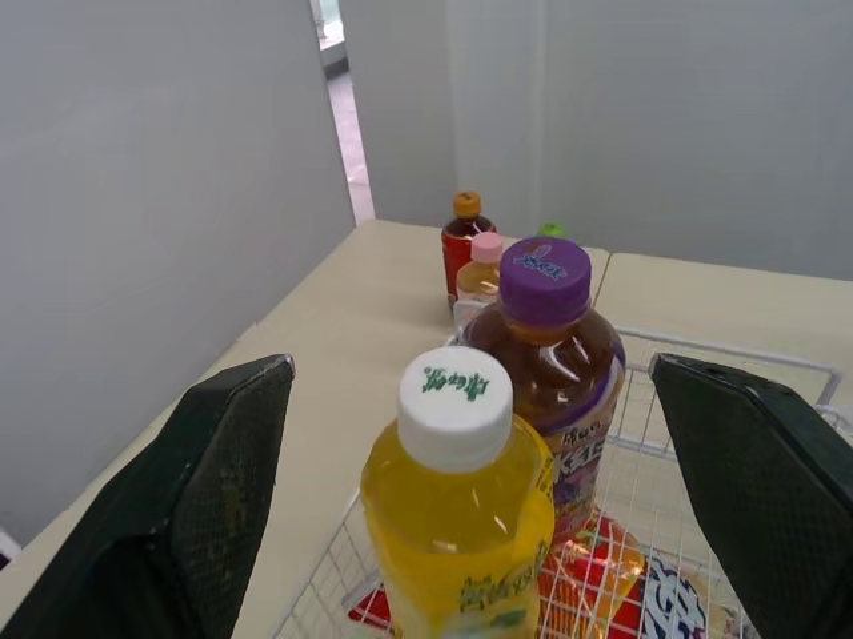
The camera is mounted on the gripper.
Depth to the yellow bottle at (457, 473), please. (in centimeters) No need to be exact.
Close to 14 centimeters.
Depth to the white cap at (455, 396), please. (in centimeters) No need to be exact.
Close to 13 centimeters.
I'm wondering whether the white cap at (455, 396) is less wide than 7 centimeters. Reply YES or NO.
YES
